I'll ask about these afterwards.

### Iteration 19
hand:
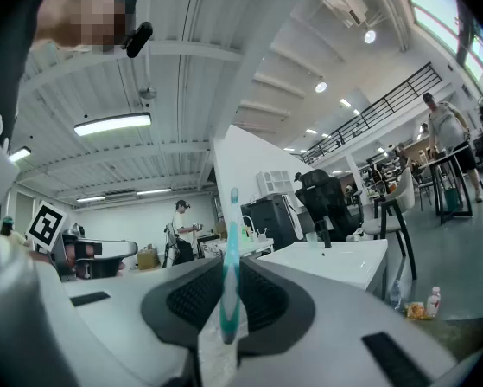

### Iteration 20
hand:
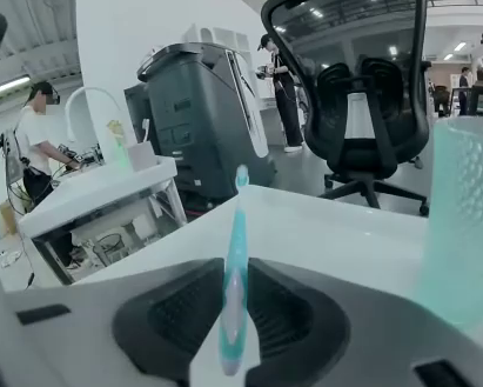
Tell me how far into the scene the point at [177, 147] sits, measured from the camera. 101 centimeters
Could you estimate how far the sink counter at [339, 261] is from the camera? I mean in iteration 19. 53 centimeters
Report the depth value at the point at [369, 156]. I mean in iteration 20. 55 centimeters
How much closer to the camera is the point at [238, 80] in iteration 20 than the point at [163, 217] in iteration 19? 327 centimeters
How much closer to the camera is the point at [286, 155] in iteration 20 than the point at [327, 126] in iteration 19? 356 centimeters
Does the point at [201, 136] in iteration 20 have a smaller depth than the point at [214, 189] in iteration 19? yes
